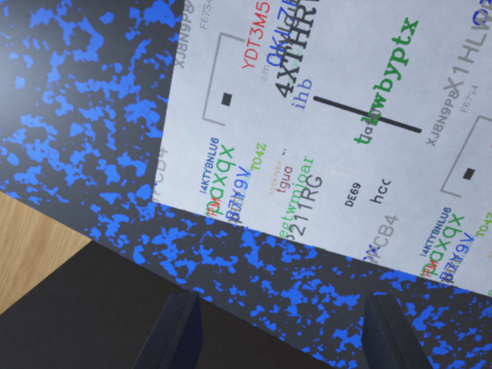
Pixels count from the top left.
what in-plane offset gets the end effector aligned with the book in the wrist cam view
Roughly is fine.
It needs 6 centimetres right and 5 centimetres up.
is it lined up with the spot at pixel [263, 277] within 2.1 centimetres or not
No
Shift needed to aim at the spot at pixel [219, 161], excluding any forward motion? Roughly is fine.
Jog 3 centimetres left and 3 centimetres up.
